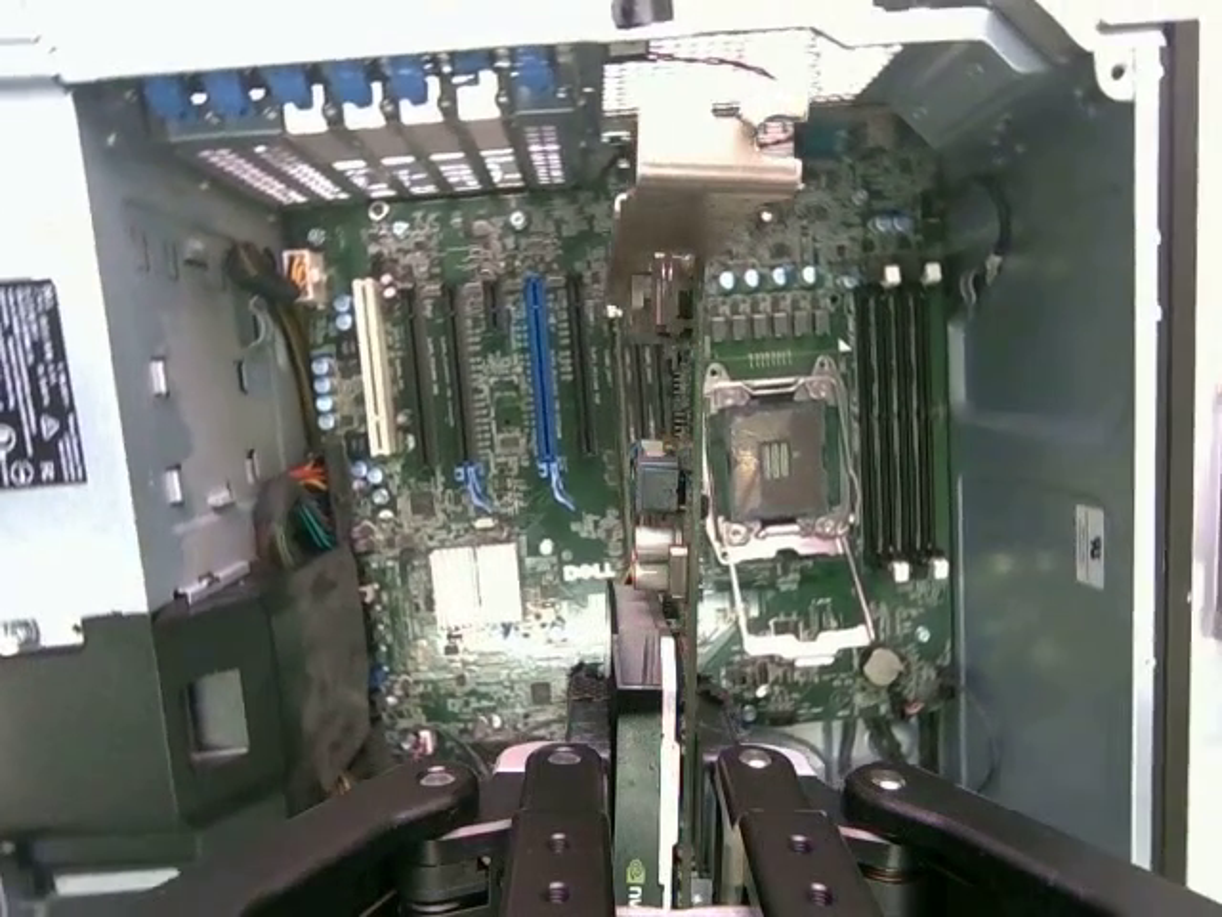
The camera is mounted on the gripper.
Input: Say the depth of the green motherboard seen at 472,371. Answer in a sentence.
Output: The camera is 37.9 centimeters from the green motherboard seen at 472,371.
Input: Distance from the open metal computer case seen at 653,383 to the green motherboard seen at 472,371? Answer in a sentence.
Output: It comes to 9.1 centimeters.
